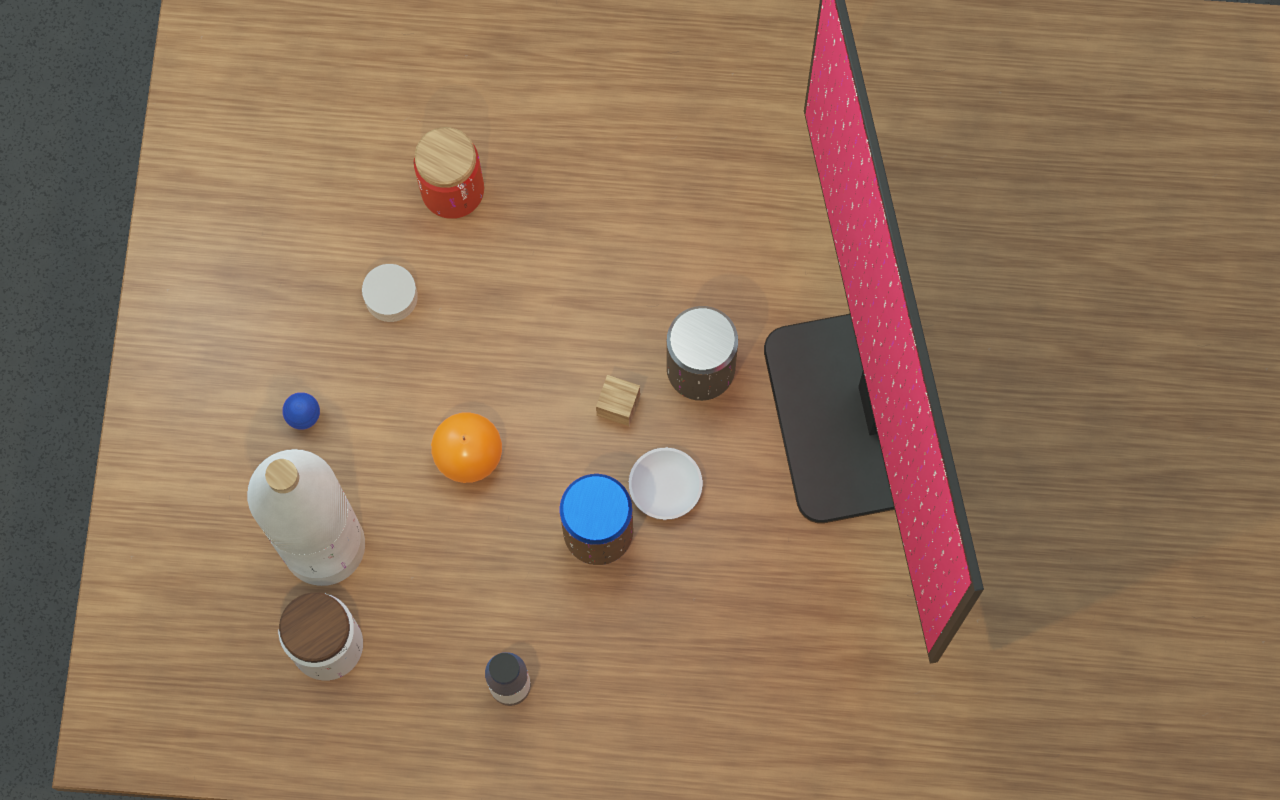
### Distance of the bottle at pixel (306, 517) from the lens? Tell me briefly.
Estimated at 2.41 m.

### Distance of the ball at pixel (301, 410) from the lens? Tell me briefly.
Estimated at 2.66 m.

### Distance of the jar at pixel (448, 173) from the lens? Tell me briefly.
Estimated at 2.66 m.

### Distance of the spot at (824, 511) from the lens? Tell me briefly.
Estimated at 2.66 m.

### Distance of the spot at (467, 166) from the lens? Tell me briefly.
Estimated at 2.66 m.

